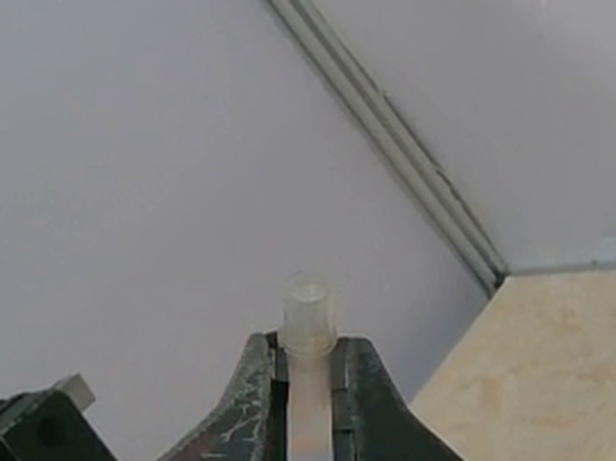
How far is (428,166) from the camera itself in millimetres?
970

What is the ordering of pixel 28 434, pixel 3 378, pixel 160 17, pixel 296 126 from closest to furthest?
pixel 28 434 < pixel 3 378 < pixel 160 17 < pixel 296 126

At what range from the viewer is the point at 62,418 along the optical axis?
0.217 metres

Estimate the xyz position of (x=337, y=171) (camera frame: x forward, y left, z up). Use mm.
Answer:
(938, -32, 62)

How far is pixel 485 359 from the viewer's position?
0.846 metres

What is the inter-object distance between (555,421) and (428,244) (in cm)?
32.3

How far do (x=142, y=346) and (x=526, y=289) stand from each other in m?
0.389

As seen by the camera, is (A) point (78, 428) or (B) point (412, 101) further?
(B) point (412, 101)

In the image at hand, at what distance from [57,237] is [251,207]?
0.626 ft

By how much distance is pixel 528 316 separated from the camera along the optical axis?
0.858 m

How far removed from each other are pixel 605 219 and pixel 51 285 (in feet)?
1.702

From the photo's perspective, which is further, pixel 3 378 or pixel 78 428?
pixel 3 378

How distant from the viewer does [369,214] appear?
0.951m

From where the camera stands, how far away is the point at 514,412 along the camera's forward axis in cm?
74.6

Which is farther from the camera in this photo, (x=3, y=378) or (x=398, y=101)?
(x=398, y=101)

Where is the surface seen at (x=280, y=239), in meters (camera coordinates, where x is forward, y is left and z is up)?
(0.896, 0.026, -0.009)

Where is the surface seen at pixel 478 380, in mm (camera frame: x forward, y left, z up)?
(824, -160, -140)

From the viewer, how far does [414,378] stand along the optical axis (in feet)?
3.131

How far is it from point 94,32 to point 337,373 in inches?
29.41

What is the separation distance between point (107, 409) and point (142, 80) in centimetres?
30.4

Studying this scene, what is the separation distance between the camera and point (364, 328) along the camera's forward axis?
0.932 meters

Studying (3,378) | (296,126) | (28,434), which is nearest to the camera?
(28,434)

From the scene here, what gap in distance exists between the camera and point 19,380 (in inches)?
29.93
